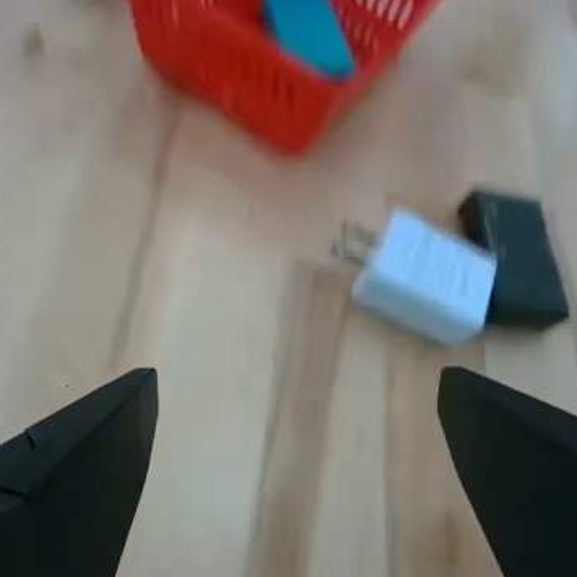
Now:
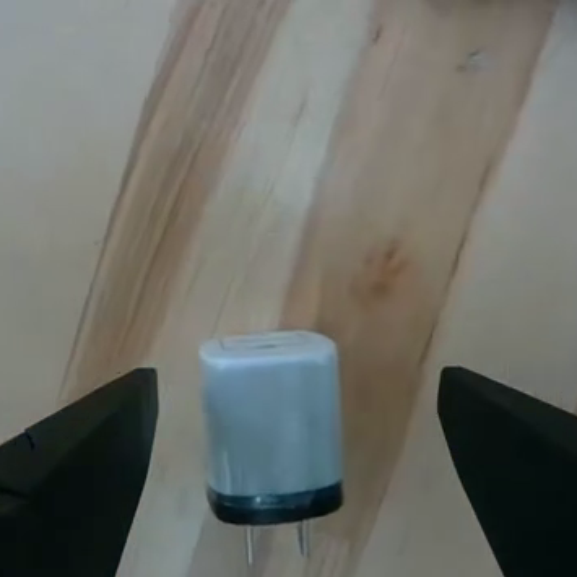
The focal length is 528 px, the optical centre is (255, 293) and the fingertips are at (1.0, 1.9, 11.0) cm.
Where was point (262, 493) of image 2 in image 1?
out of view
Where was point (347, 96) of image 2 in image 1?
[386, 424]
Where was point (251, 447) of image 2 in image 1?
out of view
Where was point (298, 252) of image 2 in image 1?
[387, 537]
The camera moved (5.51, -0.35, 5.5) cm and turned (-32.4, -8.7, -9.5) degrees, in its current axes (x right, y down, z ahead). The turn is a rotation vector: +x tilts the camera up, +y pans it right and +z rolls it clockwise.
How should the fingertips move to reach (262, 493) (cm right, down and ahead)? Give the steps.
Match in image 1: out of view, so can't triangulate
Depth by eye ~ 10.0 cm
Right of the camera = (x - centre x) * depth / focal length = (262 - 255) * 10.0 / 528 = 0.1 cm
Down from the camera = (y - centre y) * depth / focal length = (493 - 293) * 10.0 / 528 = 3.8 cm
From the fingertips = (right, down, depth) - fingertips = (0.1, 3.8, 10.0) - (1.0, 1.9, 11.0) = (-0.9, 1.9, -1.0) cm
Would the fingertips close on that exact spot? maybe
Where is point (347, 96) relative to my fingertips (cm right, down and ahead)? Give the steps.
Match in image 1: (386, 424)
Lens distortion: small
With the camera's turn undone = (386, 424) rotated by (32.4, 8.7, 9.5) degrees = (480, 146)
Parallax in x = 480 - 347 = 133 px
Pixels from centre = 480 - 255 = 225 px
Depth = (focal length * move right - pixels from centre * move ahead) / parallax = (528 * 5.51 - 225 * 5.5) / 133 = (2909.28 - 1237.5) / 133 = 1671.78 / 133 = 12.6 cm
Right of the camera = (x - centre x) * depth / focal length = (347 - 255) * 12.6 / 528 = 2.2 cm
Down from the camera = (y - centre y) * depth / focal length = (96 - 293) * 12.6 / 528 = -4.7 cm
From the fingertips = (right, down, depth) - fingertips = (2.2, -4.7, 12.6) - (1.0, 1.9, 11.0) = (1.2, -6.6, 1.6) cm
Would the fingertips close on that exact spot? no
